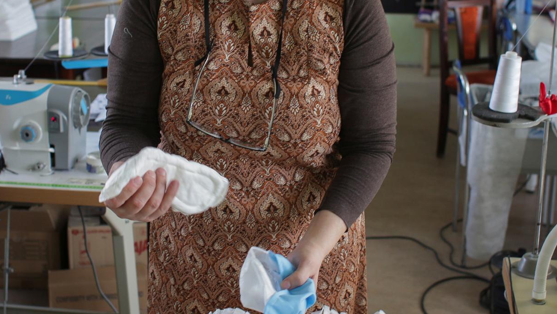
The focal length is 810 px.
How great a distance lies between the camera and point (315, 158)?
4.18 ft

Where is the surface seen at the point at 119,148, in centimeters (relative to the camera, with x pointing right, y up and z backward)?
(-24, 1, -123)

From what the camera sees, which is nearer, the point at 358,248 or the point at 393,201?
the point at 358,248

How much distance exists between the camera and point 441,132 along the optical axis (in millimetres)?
4539

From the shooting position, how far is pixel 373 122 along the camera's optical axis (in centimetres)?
127

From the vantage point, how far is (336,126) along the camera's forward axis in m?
1.27

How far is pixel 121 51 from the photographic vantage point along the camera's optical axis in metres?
1.25

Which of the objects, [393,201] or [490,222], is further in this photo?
[393,201]

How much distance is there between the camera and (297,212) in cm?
131

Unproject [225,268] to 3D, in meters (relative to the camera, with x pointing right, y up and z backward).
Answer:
(-0.09, -0.18, -1.32)

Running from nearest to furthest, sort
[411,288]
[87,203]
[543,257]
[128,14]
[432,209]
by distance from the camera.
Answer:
[128,14] → [543,257] → [87,203] → [411,288] → [432,209]

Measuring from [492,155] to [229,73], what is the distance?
6.51ft

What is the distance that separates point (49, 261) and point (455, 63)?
2070mm

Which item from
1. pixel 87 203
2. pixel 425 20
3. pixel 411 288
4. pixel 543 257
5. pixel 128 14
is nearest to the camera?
pixel 128 14

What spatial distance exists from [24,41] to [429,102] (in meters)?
3.04

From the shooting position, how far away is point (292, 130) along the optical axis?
4.05ft

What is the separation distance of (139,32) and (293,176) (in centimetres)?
33

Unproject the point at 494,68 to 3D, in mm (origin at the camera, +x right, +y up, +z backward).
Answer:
(1319, 538, -4933)

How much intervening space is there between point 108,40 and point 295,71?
80.5 inches

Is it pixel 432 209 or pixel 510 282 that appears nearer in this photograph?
pixel 510 282

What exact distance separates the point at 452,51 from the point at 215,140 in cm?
557

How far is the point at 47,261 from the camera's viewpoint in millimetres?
2947

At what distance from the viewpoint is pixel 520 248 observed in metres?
3.43
